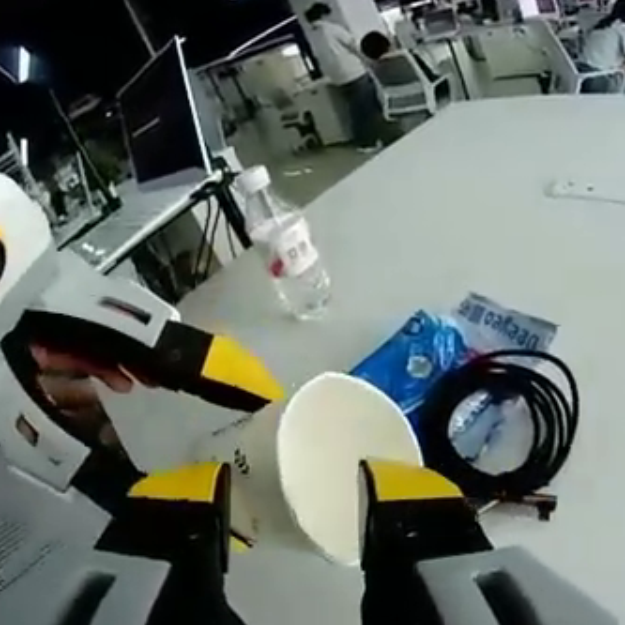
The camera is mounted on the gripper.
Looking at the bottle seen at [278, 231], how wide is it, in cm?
5.5 cm
